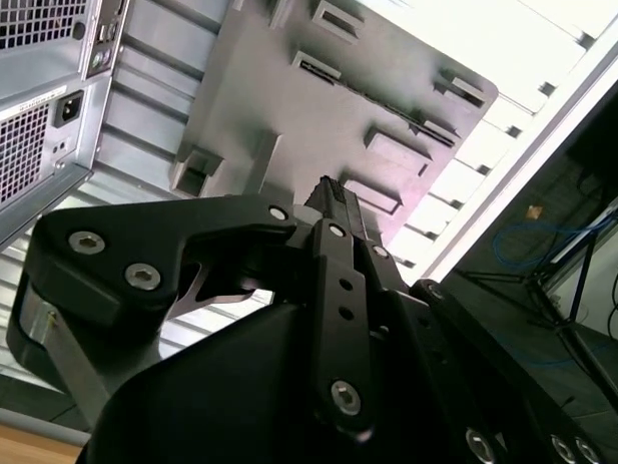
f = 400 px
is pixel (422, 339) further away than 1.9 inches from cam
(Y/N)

Y

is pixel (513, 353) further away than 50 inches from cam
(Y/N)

Y

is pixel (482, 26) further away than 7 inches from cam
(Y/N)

Y

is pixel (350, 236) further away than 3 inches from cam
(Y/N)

Y

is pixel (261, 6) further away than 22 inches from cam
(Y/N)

N

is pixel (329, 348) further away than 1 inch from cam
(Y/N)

Y

